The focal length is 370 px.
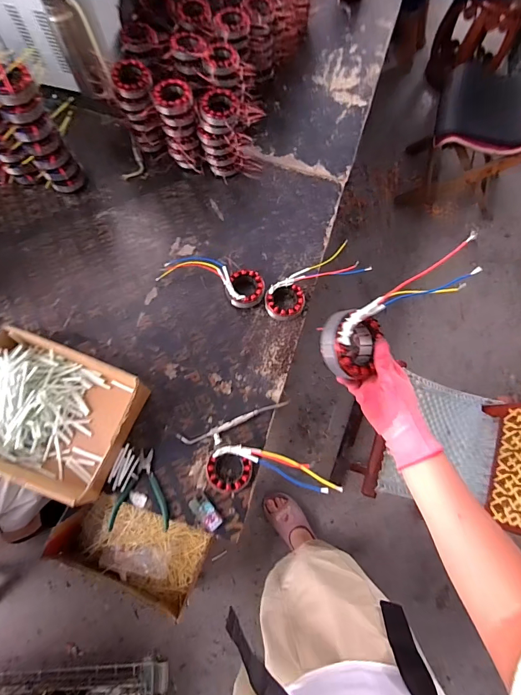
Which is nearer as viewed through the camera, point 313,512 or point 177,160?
point 177,160

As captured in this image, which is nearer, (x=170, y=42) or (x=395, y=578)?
(x=170, y=42)

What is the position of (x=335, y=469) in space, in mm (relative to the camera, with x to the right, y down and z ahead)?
(255, 418, 1254)

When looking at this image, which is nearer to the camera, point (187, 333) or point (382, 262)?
point (187, 333)

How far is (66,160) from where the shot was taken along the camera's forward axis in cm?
88.3

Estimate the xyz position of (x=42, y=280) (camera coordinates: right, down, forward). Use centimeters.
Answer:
(-52.0, -16.1, 87.6)

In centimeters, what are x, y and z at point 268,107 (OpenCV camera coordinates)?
(2.3, -69.4, 105.9)

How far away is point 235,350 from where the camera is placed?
818 mm

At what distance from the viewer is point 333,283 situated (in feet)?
4.72

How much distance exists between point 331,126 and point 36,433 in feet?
3.52

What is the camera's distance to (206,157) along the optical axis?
0.92 metres

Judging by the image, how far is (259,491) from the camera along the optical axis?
1.23 m

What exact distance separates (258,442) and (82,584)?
865mm

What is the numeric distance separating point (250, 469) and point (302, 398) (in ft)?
2.14

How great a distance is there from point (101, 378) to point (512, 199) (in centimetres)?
177.6

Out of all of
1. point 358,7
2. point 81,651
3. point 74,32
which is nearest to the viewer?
point 74,32

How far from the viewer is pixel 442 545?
0.40 m

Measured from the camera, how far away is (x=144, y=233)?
0.92 metres

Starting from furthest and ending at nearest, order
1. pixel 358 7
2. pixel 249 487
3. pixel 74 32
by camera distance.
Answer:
pixel 358 7, pixel 74 32, pixel 249 487

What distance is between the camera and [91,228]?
3.031ft

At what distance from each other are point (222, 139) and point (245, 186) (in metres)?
0.13

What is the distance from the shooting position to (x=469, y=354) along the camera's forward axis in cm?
140.7

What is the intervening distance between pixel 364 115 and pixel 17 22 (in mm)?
902
